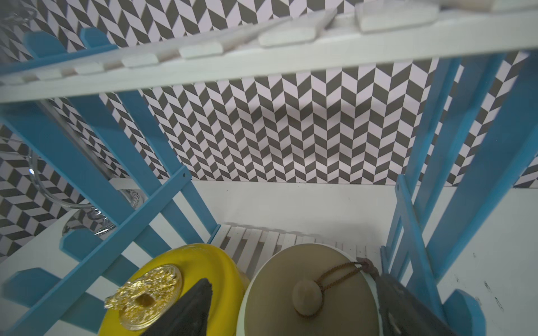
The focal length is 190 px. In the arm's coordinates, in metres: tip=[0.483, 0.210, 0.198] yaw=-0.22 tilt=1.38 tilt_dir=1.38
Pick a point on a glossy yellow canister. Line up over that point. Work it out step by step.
Glossy yellow canister: at (200, 260)
Where the gripper would land: (301, 328)
Error right in the picture ≈ -0.100 m
Error up in the picture ≈ 0.059 m
Picture right, in the arm's axes = (cos(yaw), sin(yaw)) = (cos(-0.22), sin(-0.22)) = (0.976, -0.218)
Picture up, in the arm's axes = (-sin(yaw), cos(yaw)) = (0.218, 0.976)
Move = error right × picture right + error up × picture up = -0.100 × (0.976, -0.218) + 0.059 × (0.218, 0.976) = (-0.085, 0.079) m
Goal = tip + move = (0.483, 0.210) + (-0.085, 0.079) = (0.398, 0.289) m
Length of the move = √((-0.085)² + 0.079²) = 0.116 m
Lined up to begin with (within 0.02 m)? 0.116 ≥ 0.02, so no
